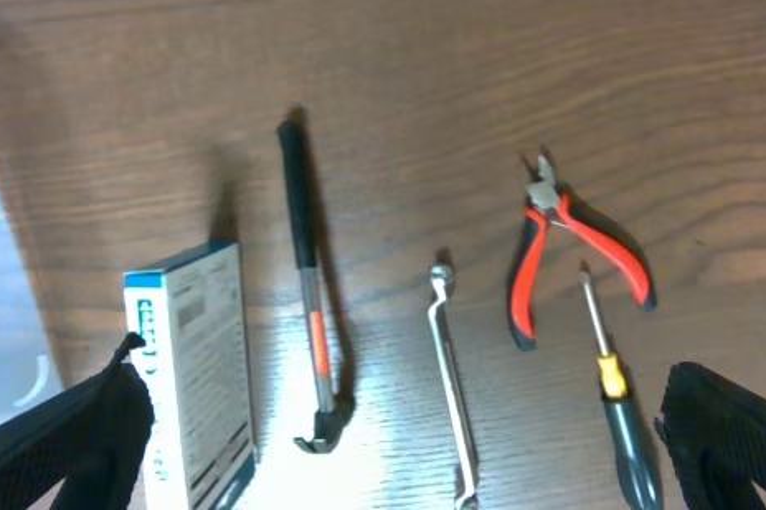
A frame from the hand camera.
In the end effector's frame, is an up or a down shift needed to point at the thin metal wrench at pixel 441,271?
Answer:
Down
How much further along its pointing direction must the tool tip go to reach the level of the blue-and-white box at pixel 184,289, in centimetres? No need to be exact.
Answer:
About 15 cm
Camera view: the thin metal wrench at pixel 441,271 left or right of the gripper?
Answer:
Right
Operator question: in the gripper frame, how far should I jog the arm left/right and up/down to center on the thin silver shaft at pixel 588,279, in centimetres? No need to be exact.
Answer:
11 cm right; 9 cm down
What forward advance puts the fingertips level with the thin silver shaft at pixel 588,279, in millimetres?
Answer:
About 191 mm
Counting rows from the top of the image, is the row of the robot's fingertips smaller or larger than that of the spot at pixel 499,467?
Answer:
Smaller
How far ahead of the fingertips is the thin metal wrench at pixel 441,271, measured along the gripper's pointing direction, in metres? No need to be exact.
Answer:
About 0.20 m
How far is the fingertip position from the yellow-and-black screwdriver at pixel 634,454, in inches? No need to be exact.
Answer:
About 10 in
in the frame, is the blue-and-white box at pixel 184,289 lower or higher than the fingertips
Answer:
Higher
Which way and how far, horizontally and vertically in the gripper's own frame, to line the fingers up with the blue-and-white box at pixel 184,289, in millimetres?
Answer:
107 mm left; 72 mm down
